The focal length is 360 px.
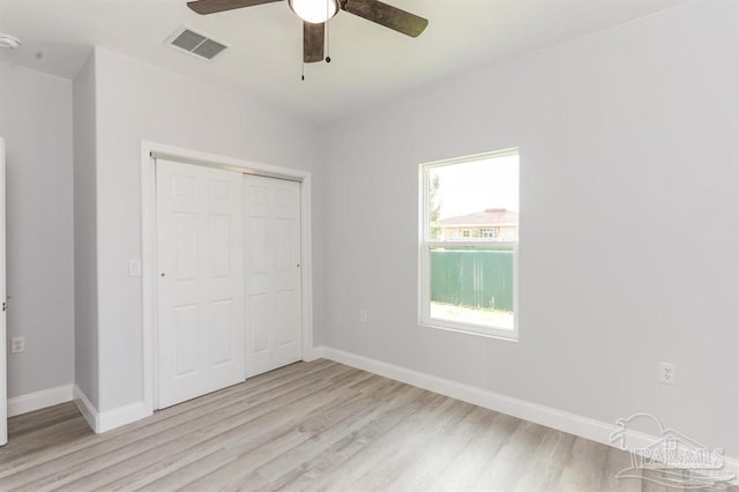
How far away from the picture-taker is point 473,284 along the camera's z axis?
10.2ft

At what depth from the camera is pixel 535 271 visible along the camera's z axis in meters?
2.70

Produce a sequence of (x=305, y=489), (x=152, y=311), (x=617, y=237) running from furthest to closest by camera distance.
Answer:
1. (x=152, y=311)
2. (x=617, y=237)
3. (x=305, y=489)

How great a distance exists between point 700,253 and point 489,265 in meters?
1.30

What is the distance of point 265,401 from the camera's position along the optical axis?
120 inches

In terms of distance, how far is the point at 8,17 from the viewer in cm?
222

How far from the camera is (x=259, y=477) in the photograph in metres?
2.06

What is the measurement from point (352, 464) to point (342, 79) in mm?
2872

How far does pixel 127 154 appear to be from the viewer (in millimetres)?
2707

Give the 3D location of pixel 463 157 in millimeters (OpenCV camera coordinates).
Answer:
(799, -750, 3082)

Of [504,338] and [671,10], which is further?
[504,338]

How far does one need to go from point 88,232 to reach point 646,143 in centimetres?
390

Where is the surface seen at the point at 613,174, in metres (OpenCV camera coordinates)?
(1.59, -0.46, 2.37)

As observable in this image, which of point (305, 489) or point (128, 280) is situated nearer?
point (305, 489)

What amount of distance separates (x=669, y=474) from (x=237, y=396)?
3.05m

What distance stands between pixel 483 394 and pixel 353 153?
2625 millimetres

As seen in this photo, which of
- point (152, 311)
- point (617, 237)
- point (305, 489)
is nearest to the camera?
point (305, 489)

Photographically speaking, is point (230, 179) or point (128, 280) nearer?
point (128, 280)

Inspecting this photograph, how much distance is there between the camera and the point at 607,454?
2.26 meters

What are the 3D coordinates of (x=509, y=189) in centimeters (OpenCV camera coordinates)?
(112, -45, 290)

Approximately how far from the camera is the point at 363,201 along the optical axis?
12.5 feet

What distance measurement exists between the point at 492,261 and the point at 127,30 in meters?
3.08

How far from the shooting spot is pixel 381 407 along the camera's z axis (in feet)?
9.70
